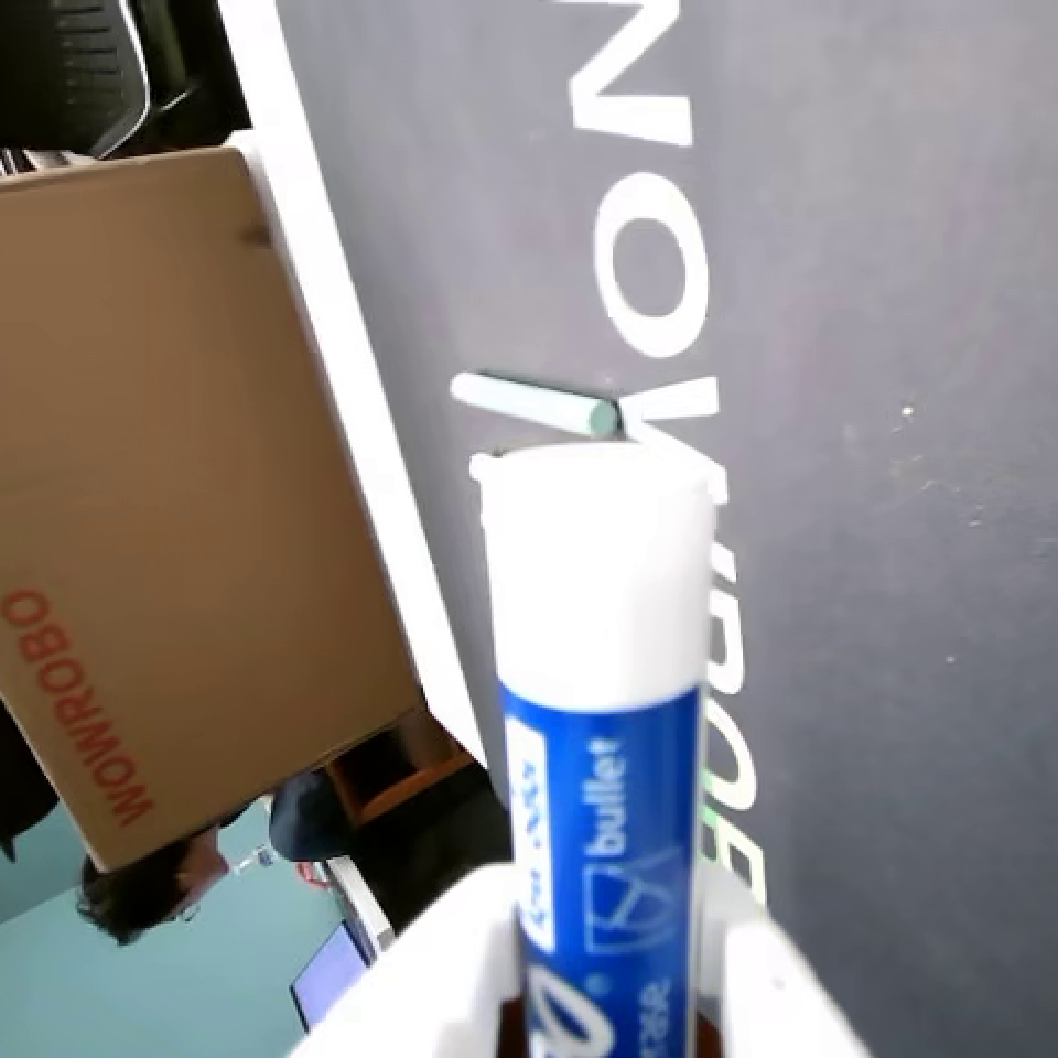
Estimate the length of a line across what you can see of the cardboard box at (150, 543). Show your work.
True size ~ 39.6 cm
Edges: (30, 172), (236, 808)
Apparent size = sqrt((236 - 30)**2 + (808 - 172)**2) = 669 px
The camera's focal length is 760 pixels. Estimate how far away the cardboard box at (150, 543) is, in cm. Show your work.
Distance = focal length * true size / apparent size = 760 * 39.6 / 669 = 45.0 cm
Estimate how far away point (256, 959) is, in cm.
208.3
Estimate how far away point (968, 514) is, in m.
0.13
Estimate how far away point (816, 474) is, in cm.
15.2
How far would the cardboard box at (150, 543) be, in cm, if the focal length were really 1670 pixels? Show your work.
Distance = focal length * true size / apparent size = 1670 * 39.6 / 669 = 98.9 cm
